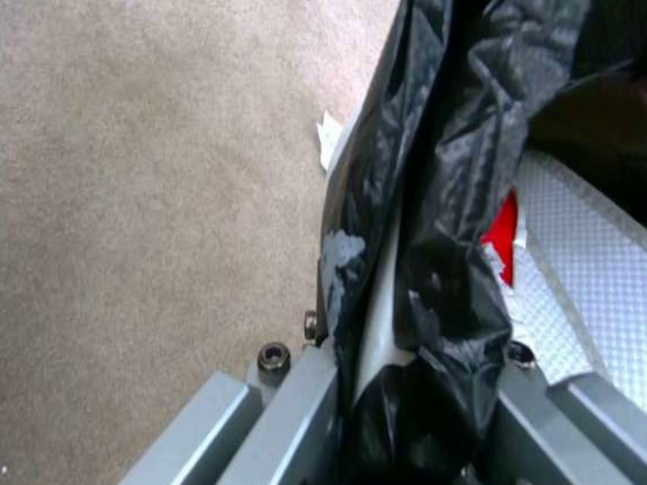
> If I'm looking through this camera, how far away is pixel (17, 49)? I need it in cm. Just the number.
46.1
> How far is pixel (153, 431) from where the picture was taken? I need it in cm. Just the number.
39.5
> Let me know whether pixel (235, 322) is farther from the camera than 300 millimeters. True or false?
True
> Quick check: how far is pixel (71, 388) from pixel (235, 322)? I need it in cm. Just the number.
18.5
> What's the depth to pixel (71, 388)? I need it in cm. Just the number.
36.9
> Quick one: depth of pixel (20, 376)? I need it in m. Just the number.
0.352
